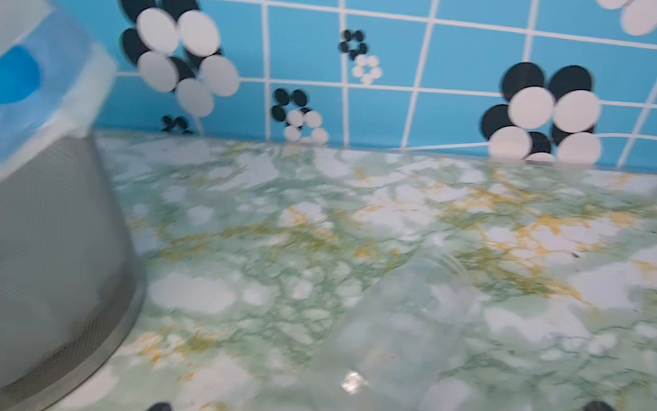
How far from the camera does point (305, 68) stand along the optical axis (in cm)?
56.0

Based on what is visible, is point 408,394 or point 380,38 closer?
point 408,394

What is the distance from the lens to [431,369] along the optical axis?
332 mm

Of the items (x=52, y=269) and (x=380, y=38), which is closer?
(x=52, y=269)

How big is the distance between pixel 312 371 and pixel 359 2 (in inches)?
15.41

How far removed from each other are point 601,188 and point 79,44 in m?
0.543

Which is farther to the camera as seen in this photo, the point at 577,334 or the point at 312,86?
the point at 312,86

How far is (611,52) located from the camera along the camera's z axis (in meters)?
0.464

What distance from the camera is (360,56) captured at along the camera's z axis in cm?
53.5

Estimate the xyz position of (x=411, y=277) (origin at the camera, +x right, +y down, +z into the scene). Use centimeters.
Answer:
(8.4, 6.5, 40.3)

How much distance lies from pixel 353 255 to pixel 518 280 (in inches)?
6.41

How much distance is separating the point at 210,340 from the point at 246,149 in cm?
28.2

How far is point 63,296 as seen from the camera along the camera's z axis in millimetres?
311

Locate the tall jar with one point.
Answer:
(392,340)

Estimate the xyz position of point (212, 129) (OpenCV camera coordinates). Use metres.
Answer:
(-0.171, -0.109, 0.645)

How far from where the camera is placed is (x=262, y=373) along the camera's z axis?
339 mm

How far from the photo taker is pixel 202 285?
410mm

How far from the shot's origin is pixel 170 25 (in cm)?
56.8
